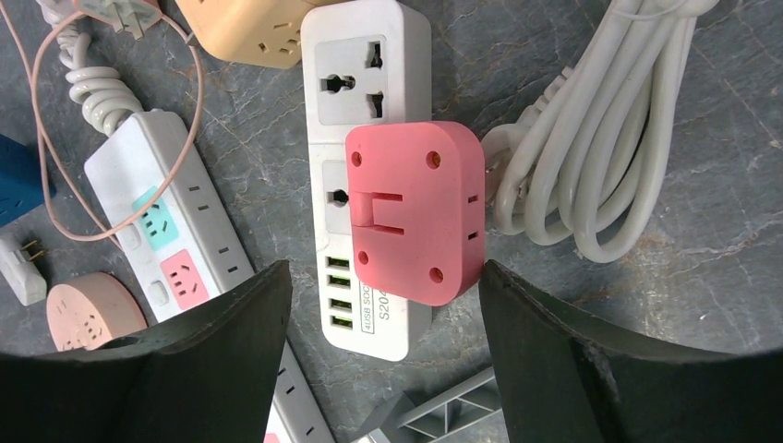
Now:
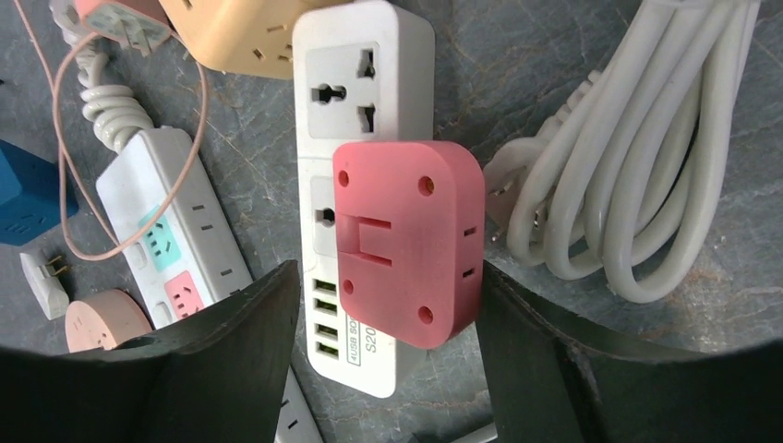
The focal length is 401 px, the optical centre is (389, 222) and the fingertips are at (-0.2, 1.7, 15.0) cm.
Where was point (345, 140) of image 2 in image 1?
[356, 125]
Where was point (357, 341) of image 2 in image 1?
[371, 310]
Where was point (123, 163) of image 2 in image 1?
[114, 146]
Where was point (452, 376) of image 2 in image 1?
[440, 337]
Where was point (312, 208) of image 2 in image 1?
[324, 190]
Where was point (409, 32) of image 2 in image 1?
[412, 27]
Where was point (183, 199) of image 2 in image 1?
[180, 181]
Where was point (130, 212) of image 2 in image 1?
[123, 193]
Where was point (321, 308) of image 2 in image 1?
[334, 284]
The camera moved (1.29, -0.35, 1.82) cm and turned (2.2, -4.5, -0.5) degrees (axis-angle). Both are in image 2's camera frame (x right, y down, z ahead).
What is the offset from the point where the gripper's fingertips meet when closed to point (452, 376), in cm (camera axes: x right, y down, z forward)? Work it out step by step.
In image 1: (440, 337)
Lens distortion: small
Without the rotation = (440, 337) rotated by (-2.2, 4.5, 0.5) degrees = (472, 356)
Shift in x = 472 − 452 = 20 px
Pixels from centre = 472 − 389 = 83 px
Depth = (focal length × move right − pixels from centre × move ahead) ÷ shift = (401 × 1.29 − 83 × 1.82) ÷ 20 = (517.29 − 151.06) ÷ 20 = 366.23 ÷ 20 = 18.3 cm
Right of the camera = (x − centre x) × depth ÷ focal length = (452 − 389) × 18.3 ÷ 401 = 2.9 cm
Down from the camera = (y − centre y) × depth ÷ focal length = (376 − 222) × 18.3 ÷ 401 = 7.0 cm
From the fingertips = (right, down, depth) − fingertips = (2.9, 7.0, 18.3) − (-0.2, 1.7, 15.0) = (3.1, 5.3, 3.3) cm
Is that point where the fingertips would close? no
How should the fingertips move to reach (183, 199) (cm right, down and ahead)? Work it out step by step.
In image 1: (180, 181)
Lens distortion: small
Without the rotation = (180, 181) rotated by (-2.2, 4.5, 0.5) degrees = (219, 196)
Shift in x = 219 − 183 = 36 px
Pixels from centre = 219 − 389 = -170 px
Depth = (focal length × move right − pixels from centre × move ahead) ÷ shift = (401 × 1.29 − (-170) × 1.82) ÷ 36 = (517.29 − (-309.4)) ÷ 36 = 826.69 ÷ 36 = 23.0 cm
Right of the camera = (x − centre x) × depth ÷ focal length = (183 − 389) × 23.0 ÷ 401 = -11.8 cm
Down from the camera = (y − centre y) × depth ÷ focal length = (199 − 222) × 23.0 ÷ 401 = -1.3 cm
From the fingertips = (right, down, depth) − fingertips = (-11.8, -1.3, 23.0) − (-0.2, 1.7, 15.0) = (-11.6, -3.0, 8.0) cm
Is that point where the fingertips would close? no
